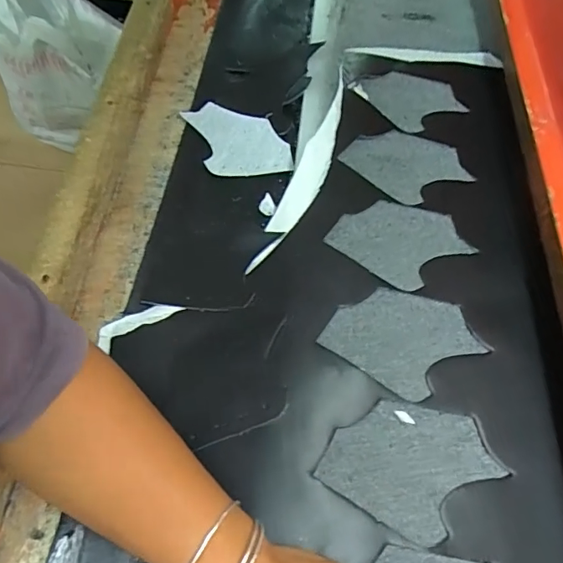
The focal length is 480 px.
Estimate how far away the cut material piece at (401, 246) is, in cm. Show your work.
Opposite edges: (324, 239), (477, 252)
Physical span ≈ 16.0 cm
Apparent span = sqrt((477 - 324)^2 + (252 - 239)^2) = 154 px
Depth = focal length * physical span / apparent span = 480 * 16.0 / 154 = 49.9 cm
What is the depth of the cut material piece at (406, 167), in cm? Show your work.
Opposite edges: (349, 145), (474, 181)
Physical span ≈ 15.1 cm
Apparent span = sqrt((474 - 349)^2 + (181 - 145)^2) = 130 px
Depth = focal length * physical span / apparent span = 480 * 15.1 / 130 = 55.8 cm
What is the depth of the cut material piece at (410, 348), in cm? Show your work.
Opposite edges: (317, 339), (488, 351)
Physical span ≈ 15.9 cm
Apparent span = sqrt((488 - 317)^2 + (351 - 339)^2) = 171 px
Depth = focal length * physical span / apparent span = 480 * 15.9 / 171 = 44.6 cm
